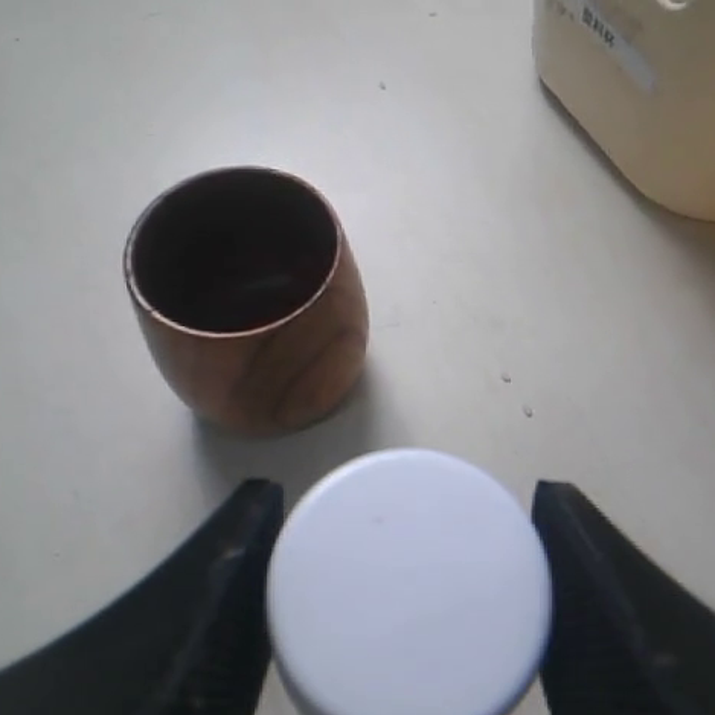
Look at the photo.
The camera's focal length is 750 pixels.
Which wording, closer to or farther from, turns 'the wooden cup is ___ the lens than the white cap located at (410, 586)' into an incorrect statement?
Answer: closer to
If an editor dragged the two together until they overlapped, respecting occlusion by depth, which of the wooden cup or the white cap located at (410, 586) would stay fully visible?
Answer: the white cap
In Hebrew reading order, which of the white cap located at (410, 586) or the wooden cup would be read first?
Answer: the white cap
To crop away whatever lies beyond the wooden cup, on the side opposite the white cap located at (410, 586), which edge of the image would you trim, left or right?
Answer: left
